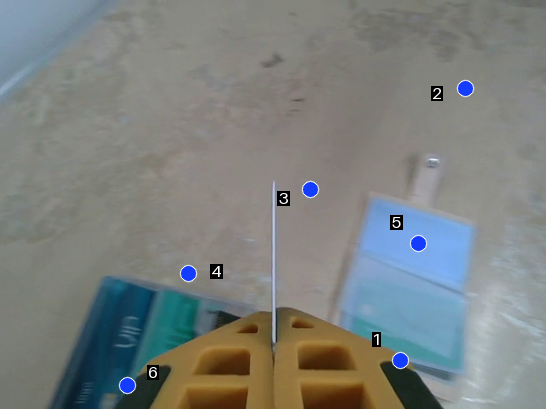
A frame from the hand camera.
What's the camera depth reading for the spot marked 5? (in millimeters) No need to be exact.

305 mm

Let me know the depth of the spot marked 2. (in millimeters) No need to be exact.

396 mm

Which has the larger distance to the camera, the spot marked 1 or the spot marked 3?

the spot marked 3

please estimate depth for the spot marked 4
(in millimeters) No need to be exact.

305 mm

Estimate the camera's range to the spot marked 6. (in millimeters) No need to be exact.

215 mm

